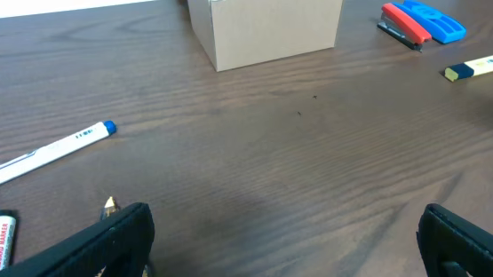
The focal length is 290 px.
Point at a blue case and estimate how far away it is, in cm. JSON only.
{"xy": [444, 27], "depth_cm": 48.9}
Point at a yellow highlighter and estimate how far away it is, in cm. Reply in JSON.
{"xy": [480, 67], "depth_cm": 41.6}
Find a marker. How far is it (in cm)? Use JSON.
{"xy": [57, 149], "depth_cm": 26.7}
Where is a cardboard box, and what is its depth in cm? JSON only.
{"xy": [266, 2], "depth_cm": 34.9}
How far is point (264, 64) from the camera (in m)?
0.41
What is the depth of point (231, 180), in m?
0.27
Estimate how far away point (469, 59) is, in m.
0.46
